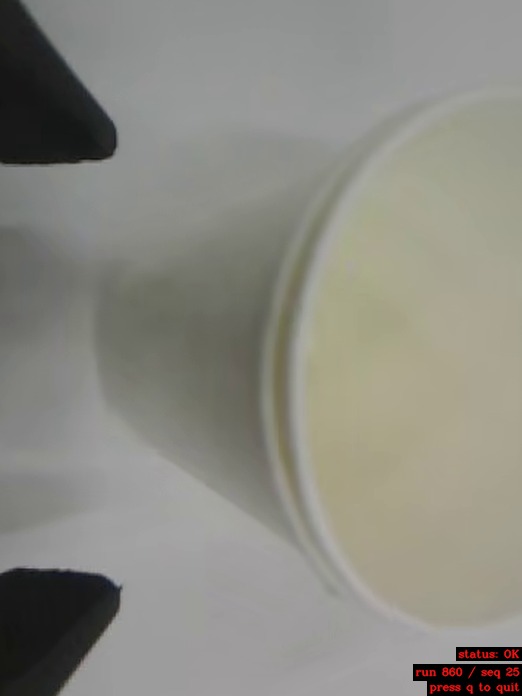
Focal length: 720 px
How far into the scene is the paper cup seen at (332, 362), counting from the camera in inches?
6.7
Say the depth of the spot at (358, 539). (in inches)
4.8
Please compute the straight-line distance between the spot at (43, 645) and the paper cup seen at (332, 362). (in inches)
3.8
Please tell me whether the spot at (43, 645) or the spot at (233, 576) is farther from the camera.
spot at (233, 576)
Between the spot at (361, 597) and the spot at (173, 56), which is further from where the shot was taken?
spot at (361, 597)
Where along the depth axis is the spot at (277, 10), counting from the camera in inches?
7.0
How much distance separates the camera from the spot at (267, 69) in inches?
7.0
